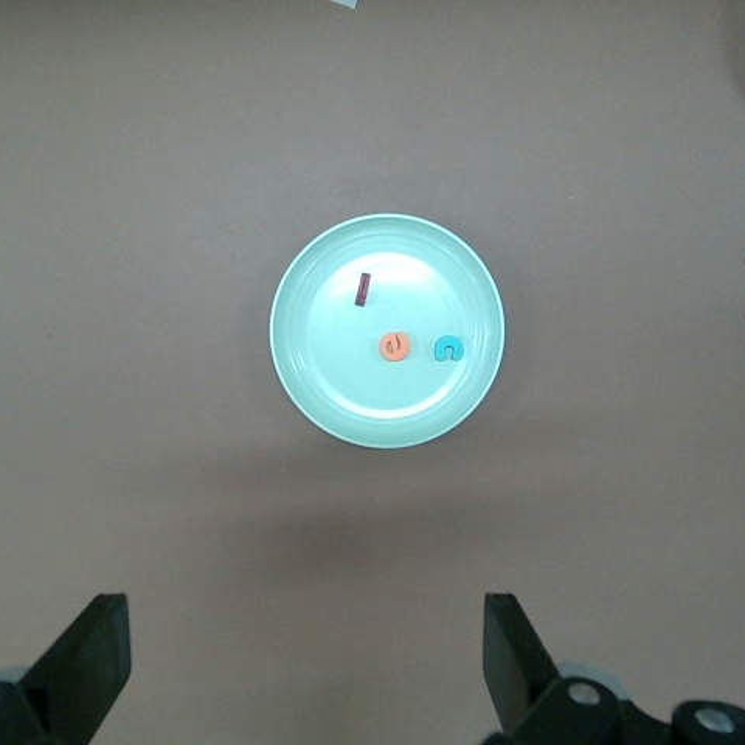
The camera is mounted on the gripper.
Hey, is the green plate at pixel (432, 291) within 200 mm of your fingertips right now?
no
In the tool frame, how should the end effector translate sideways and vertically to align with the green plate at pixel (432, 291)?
84 mm to the right, 107 mm up
